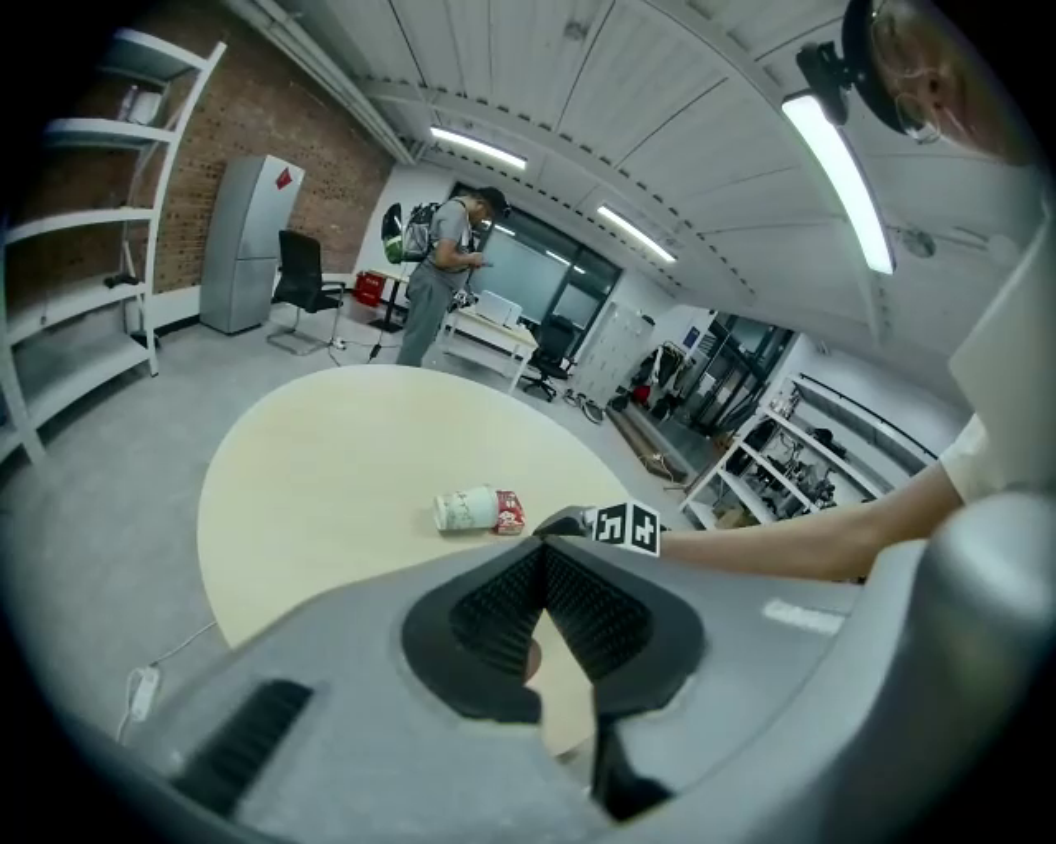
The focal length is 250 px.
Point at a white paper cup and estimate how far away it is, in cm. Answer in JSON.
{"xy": [474, 508], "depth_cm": 37.3}
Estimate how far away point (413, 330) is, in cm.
160.9
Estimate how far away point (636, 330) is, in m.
4.316
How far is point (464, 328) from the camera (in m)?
4.429
